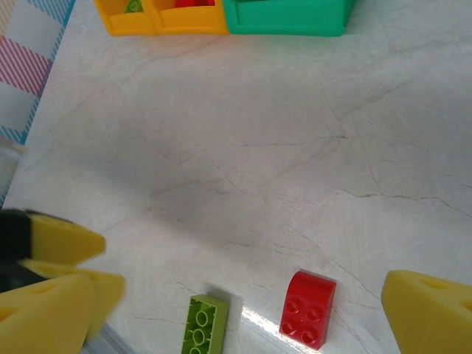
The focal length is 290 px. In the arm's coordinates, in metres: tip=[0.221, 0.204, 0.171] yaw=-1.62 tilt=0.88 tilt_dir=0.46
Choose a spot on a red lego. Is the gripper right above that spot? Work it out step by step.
Red lego: pixel (310, 293)
Going straight down, the gripper lands at: (342, 271)
Offset right in the image ~ -0.022 m
Offset up in the image ~ -0.015 m
Image right, in the arm's axes = (cos(yaw), sin(yaw)) = (cos(-1.62), sin(-1.62)) = (-0.049, -0.999)
Image up, in the arm's axes = (-sin(yaw), cos(yaw)) = (0.999, -0.049)
Move = offset right * image right + offset up * image up = -0.022 * (-0.049, -0.999) + (-0.015) * (0.999, -0.049) = (-0.014, 0.023) m
Goal = tip + move = (0.221, 0.204) + (-0.014, 0.023) = (0.207, 0.227) m
Distance to move = sqrt((-0.014)**2 + 0.023**2) = 0.027 m
Lined up (within 0.02 m)? 0.027 >= 0.02, so no
